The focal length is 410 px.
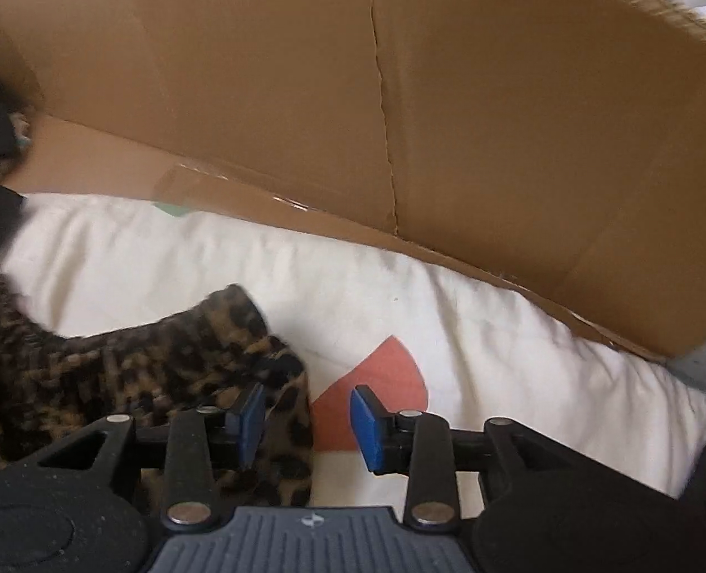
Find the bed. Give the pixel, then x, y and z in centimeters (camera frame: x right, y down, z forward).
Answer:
[375, 298], at (1.3, 0.7, 24.3)

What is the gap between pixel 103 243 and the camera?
272 millimetres

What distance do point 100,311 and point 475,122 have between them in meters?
0.263

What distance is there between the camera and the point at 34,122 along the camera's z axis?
1.354 feet

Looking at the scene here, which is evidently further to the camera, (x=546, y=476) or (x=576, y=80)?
(x=576, y=80)

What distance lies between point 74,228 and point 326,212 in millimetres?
207

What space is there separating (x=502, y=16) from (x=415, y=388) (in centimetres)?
18.8

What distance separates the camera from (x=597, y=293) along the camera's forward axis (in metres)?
0.244

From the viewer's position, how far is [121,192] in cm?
31.7

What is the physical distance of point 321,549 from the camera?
4.7 cm

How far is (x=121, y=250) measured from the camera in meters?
0.269

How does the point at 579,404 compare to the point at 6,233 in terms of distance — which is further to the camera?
the point at 6,233

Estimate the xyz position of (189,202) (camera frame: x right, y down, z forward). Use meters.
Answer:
(-0.127, -0.067, 0.302)

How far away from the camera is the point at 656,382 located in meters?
0.205

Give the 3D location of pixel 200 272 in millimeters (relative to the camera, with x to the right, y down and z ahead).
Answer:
(-100, -10, 258)

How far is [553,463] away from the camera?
0.232 ft

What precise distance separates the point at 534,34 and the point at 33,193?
45.1 centimetres
